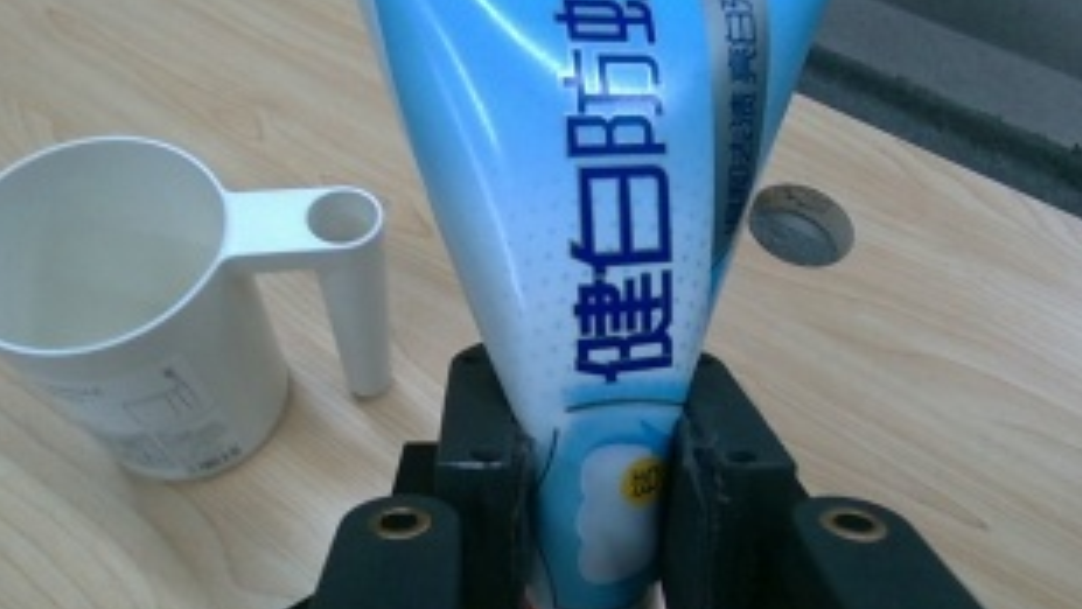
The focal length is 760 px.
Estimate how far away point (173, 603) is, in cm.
24.9
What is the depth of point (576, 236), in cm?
7.8
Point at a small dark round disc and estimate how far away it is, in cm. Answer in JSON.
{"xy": [800, 225], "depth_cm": 35.7}
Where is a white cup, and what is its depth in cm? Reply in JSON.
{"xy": [113, 309], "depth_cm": 25.9}
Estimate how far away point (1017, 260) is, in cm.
34.7
